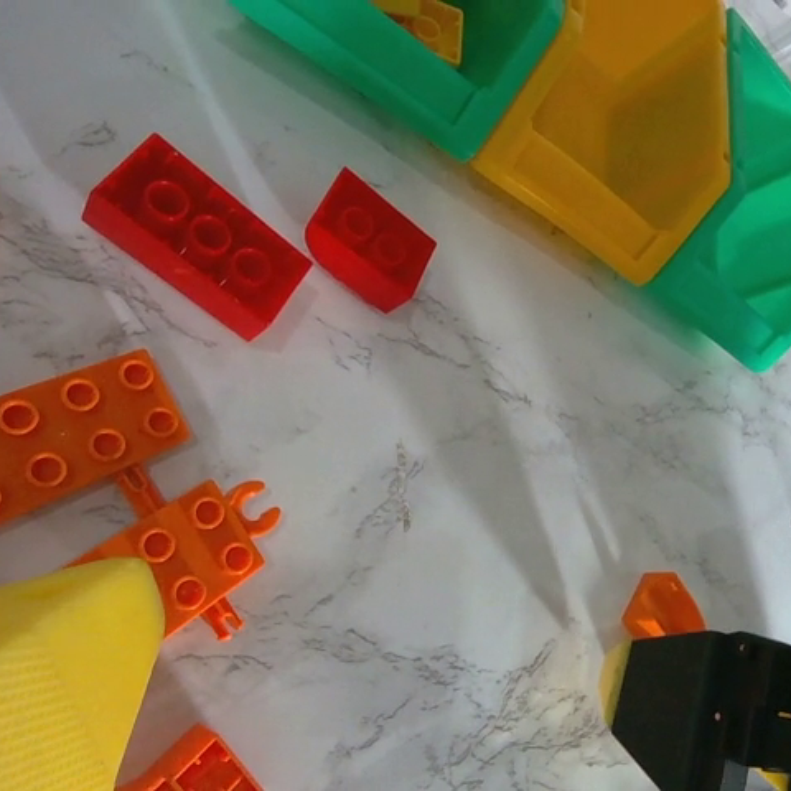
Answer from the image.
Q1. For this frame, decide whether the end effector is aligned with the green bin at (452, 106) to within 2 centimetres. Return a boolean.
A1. false

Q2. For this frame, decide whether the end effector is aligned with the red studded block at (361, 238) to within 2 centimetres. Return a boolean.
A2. false

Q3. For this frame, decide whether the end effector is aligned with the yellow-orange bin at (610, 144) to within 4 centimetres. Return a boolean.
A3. false

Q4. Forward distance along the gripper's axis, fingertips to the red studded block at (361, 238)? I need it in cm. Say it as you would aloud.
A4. seventeen centimetres

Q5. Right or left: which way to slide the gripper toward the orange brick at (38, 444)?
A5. left

